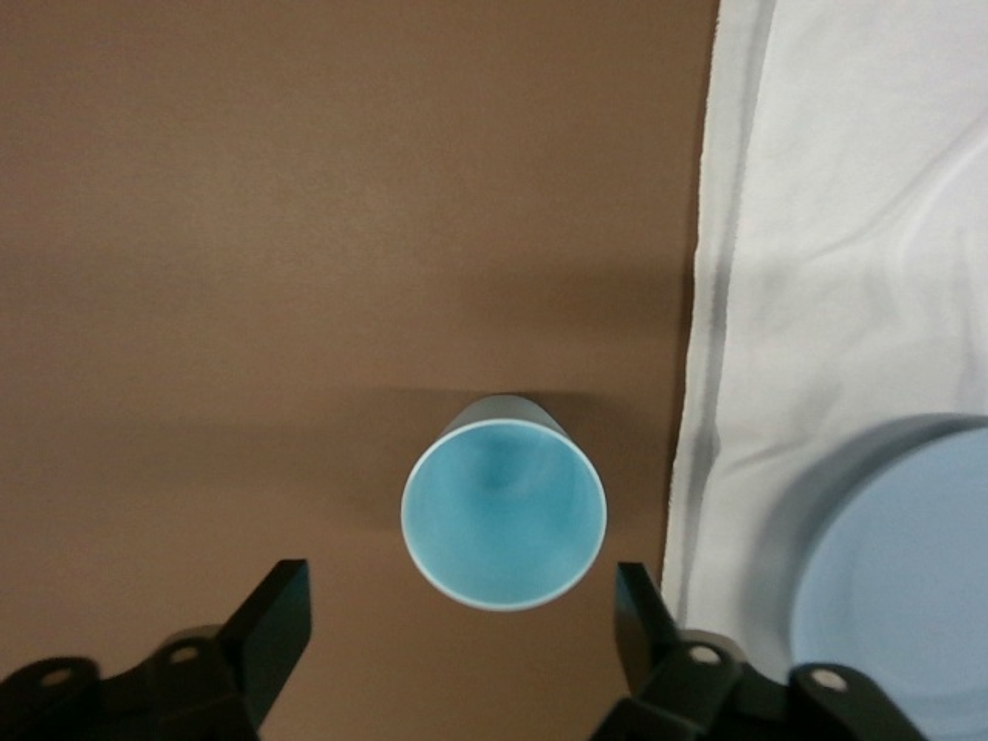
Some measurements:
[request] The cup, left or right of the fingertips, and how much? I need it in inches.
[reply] Roughly 0.5 in to the right.
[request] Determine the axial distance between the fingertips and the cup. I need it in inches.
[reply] Roughly 5.5 in ahead of the tips.
